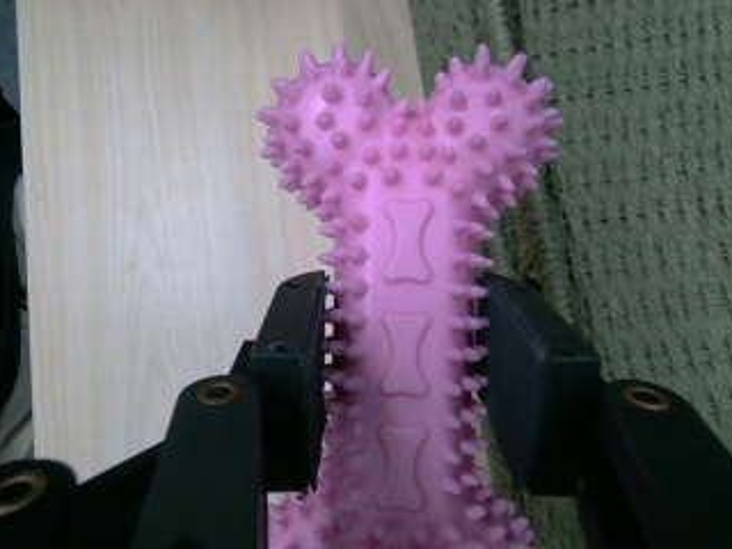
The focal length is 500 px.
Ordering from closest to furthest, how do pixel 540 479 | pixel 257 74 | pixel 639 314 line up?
pixel 540 479 < pixel 639 314 < pixel 257 74

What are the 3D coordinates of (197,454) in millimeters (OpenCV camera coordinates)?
(-19, 20, 55)

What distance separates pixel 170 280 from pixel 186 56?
5.41 inches

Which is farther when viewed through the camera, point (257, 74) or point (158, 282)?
point (257, 74)

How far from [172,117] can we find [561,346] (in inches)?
11.03

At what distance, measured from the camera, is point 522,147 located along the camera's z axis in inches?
3.09

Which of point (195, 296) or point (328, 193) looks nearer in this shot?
point (328, 193)

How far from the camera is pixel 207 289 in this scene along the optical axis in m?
0.270

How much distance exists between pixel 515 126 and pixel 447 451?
51 mm

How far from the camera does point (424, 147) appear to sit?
77 millimetres

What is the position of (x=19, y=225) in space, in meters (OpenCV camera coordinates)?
(-0.255, -0.036, 0.355)

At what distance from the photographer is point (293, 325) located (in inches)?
2.98

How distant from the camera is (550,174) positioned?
0.272m

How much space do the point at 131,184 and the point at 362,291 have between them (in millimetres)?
251

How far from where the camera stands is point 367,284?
77mm

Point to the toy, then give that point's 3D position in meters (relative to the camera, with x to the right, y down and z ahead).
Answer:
(406, 261), at (0.006, -0.002, 0.077)

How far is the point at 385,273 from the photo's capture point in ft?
0.251

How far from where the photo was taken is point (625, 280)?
26.1 cm
